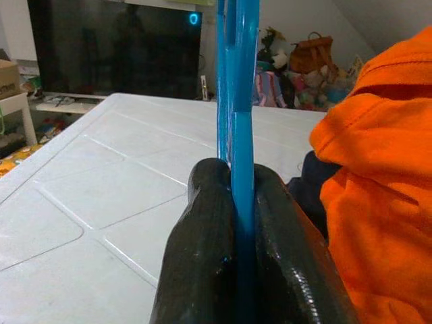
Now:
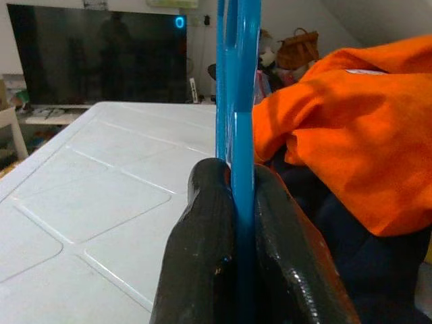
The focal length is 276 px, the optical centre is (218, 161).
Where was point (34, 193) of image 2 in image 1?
[54, 178]
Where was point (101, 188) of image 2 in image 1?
[118, 178]
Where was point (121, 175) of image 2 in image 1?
[138, 166]
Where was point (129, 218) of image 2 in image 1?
[146, 208]
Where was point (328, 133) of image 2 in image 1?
hidden
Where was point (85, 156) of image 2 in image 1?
[102, 146]
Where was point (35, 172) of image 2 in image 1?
[54, 158]
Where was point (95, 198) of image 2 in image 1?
[113, 186]
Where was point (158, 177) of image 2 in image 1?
[174, 170]
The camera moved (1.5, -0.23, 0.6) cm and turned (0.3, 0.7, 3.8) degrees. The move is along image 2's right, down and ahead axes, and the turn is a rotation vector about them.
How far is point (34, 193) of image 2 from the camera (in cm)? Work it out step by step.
Same point in image 1: (54, 178)
Lens distortion: small
Corrected for the turn = (54, 178) rotated by (-0.3, -0.7, -3.8) degrees = (51, 191)
Shift in x = 51 - 34 = 17 px
Pixels from centre = 51 - 218 = -167 px
Depth = (focal length · move right - pixels from centre · move ahead) / shift = (276 · 1.5 - (-167) · 0.6) / 17 = (414 - (-100.2)) / 17 = 514.2 / 17 = 30.2 cm
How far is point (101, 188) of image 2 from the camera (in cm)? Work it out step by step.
Same point in image 1: (118, 178)
Lens distortion: small
Corrected for the turn = (118, 178) rotated by (-0.3, -0.7, -3.8) degrees = (116, 186)
Shift in x = 116 - 101 = 15 px
Pixels from centre = 116 - 218 = -102 px
Depth = (focal length · move right - pixels from centre · move ahead) / shift = (276 · 1.5 - (-102) · 0.6) / 15 = (414 - (-61.2)) / 15 = 475.2 / 15 = 31.7 cm
